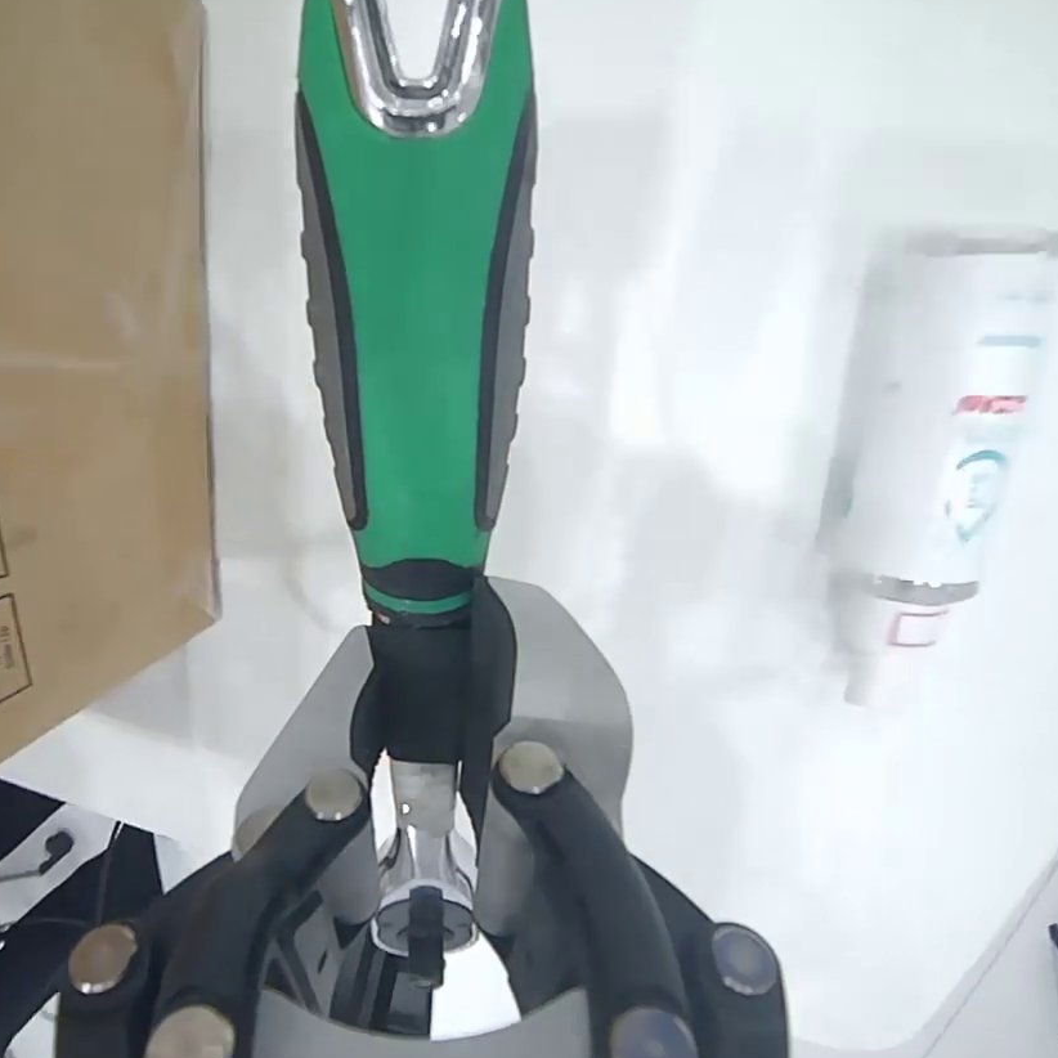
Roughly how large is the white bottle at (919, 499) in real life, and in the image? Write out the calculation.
Real span: about 15.3 cm
Opposite edges: (877, 709), (975, 229)
Span in the image = sqrt((975 - 877)^2 + (709 - 229)^2) = 490 px
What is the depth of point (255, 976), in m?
0.062
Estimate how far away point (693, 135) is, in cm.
18.3
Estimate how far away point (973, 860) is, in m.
0.241
